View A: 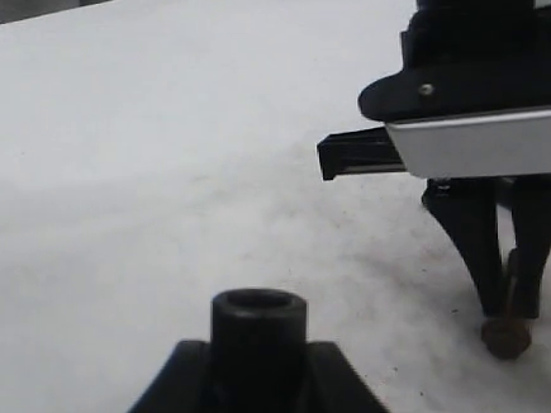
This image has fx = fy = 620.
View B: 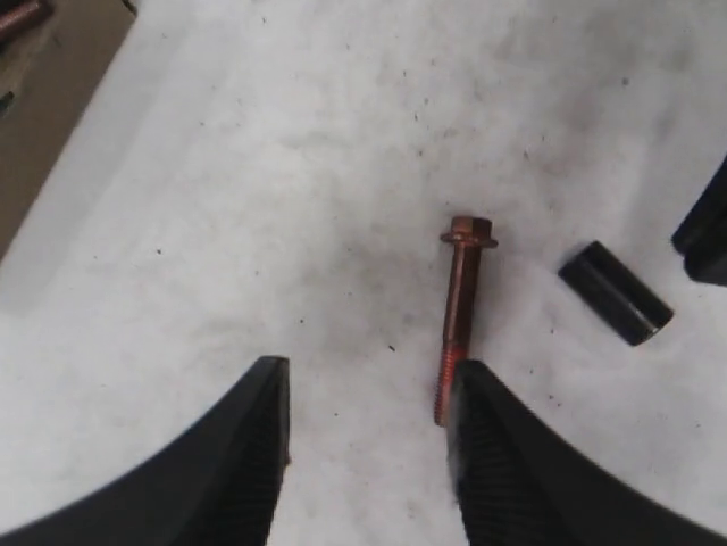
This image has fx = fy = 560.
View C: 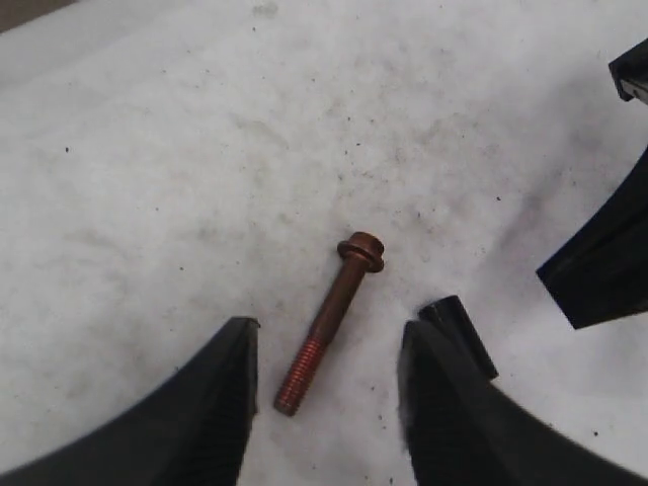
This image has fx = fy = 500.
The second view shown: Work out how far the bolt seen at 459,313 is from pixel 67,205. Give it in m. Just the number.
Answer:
0.158
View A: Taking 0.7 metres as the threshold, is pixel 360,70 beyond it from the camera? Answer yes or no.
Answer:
no
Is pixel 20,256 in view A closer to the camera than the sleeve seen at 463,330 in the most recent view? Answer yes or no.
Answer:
no
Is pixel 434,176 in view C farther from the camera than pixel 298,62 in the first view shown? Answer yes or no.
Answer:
no
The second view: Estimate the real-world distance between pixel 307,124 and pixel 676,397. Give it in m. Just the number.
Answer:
0.154
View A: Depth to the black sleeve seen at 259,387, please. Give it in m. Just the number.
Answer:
0.106
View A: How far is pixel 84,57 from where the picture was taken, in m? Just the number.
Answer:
0.593
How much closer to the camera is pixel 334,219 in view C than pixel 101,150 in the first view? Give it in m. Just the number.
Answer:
0.233
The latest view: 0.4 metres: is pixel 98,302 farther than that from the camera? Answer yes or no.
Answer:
no
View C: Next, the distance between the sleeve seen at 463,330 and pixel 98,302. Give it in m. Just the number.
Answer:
0.137
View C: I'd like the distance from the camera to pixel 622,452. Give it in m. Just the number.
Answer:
0.207
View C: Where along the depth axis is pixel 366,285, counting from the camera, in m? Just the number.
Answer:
0.210
